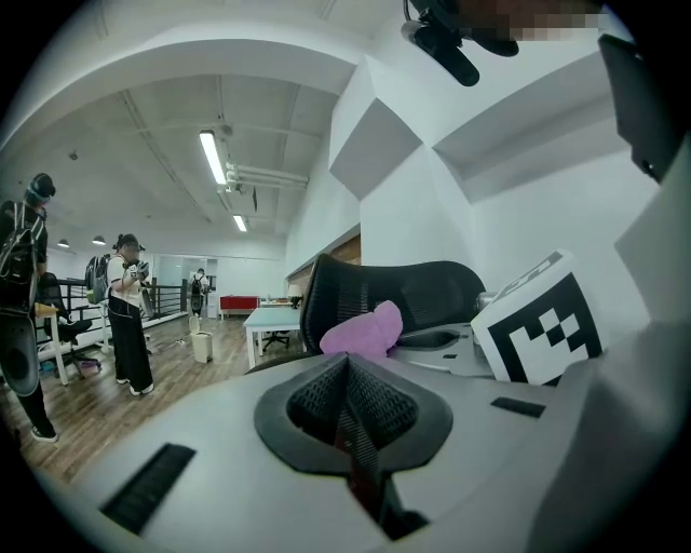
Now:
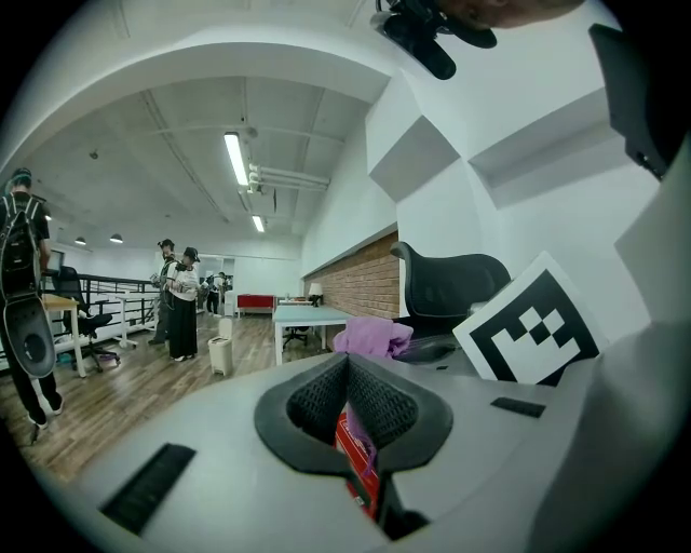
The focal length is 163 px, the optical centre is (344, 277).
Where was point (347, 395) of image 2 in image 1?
on the gripper
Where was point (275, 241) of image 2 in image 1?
[259, 241]
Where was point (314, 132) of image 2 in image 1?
[292, 128]
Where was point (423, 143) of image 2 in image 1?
[381, 130]
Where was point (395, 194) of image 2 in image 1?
[358, 191]
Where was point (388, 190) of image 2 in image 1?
[349, 186]
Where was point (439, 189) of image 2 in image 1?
[401, 182]
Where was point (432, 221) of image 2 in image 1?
[393, 220]
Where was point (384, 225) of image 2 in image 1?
[352, 224]
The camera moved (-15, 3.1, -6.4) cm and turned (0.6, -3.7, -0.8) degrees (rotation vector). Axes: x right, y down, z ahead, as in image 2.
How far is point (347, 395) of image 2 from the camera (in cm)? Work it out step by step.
In image 1: it moves with the camera, so can't triangulate
Depth: about 9.8 cm
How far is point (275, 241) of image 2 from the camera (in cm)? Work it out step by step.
In image 1: (259, 241)
Lens distortion: too large to triangulate
Depth: about 476.5 cm
